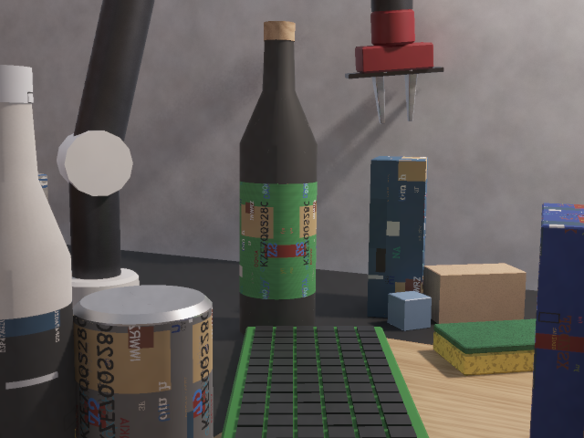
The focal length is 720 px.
Q1. Does the bottle located at [5, 277] sit beyond the 780 mm mark from the camera? Format: JSON
A1. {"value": false}

Q2. Does the cube located at [409, 310] sit beyond the 300 mm mark from the camera? Format: JSON
A2. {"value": true}

Q3. Does the spot at pixel [263, 326] sit beyond the 1000 mm mark from the camera? Format: JSON
A3. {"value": false}

